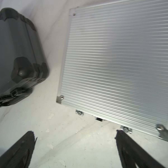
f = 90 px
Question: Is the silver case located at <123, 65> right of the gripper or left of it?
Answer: right

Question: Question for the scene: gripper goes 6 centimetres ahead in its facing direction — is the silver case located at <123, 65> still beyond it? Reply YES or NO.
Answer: YES

